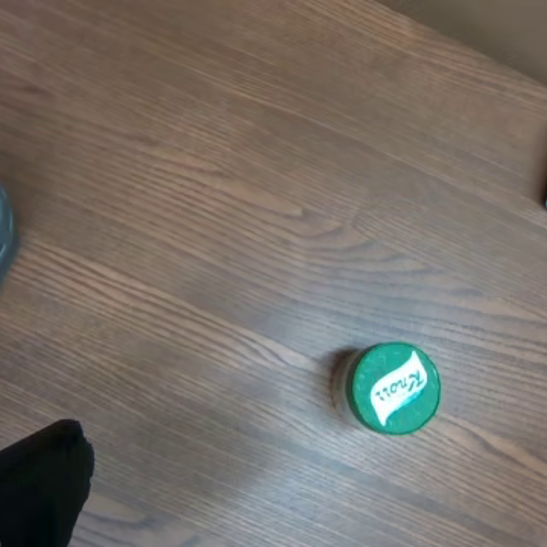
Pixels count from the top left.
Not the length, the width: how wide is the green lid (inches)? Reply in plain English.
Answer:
From the image, the width of the green lid is estimated at 2.6 inches.
